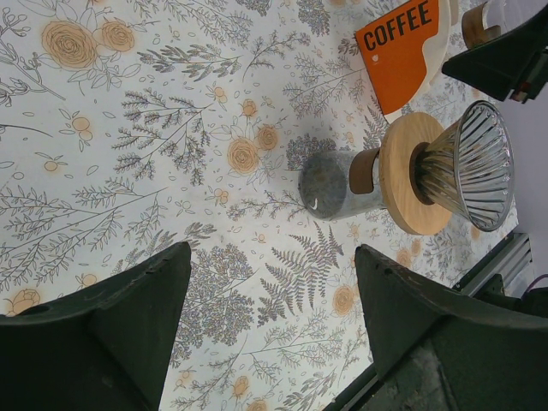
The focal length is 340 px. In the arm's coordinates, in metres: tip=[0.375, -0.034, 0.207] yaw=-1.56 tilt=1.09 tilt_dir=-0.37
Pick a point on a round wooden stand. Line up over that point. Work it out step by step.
Round wooden stand: pixel (417, 217)
Where the gripper would land: (150, 245)
Offset right in the image ≈ 0.200 m
Offset up in the image ≈ 0.029 m
Image right, in the arm's axes = (cos(yaw), sin(yaw)) = (cos(-1.56), sin(-1.56)) = (0.011, -1.000)
Image up, in the arm's axes = (-sin(yaw), cos(yaw)) = (1.000, 0.011)
Move = offset right × image right + offset up × image up = 0.200 × (0.011, -1.000) + 0.029 × (1.000, 0.011) = (0.031, -0.200) m
New position = tip + move = (0.375, -0.034) + (0.031, -0.200) = (0.406, -0.234) m
Distance to move = √(0.031² + (-0.200)²) = 0.202 m
Lined up to begin with (within 0.02 m)? 0.202 ≥ 0.02, so no
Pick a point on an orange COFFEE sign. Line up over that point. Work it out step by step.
Orange COFFEE sign: pixel (390, 42)
Where the gripper would land: (150, 245)
Offset right in the image ≈ 0.276 m
Offset up in the image ≈ 0.269 m
Image right, in the arm's axes = (cos(yaw), sin(yaw)) = (cos(-1.56), sin(-1.56)) = (0.011, -1.000)
Image up, in the arm's axes = (-sin(yaw), cos(yaw)) = (1.000, 0.011)
Move = offset right × image right + offset up × image up = 0.276 × (0.011, -1.000) + 0.269 × (1.000, 0.011) = (0.272, -0.273) m
New position = tip + move = (0.375, -0.034) + (0.272, -0.273) = (0.647, -0.307) m
Distance to move = √(0.272² + (-0.273)²) = 0.385 m
Lined up to begin with (within 0.02 m)? 0.385 ≥ 0.02, so no
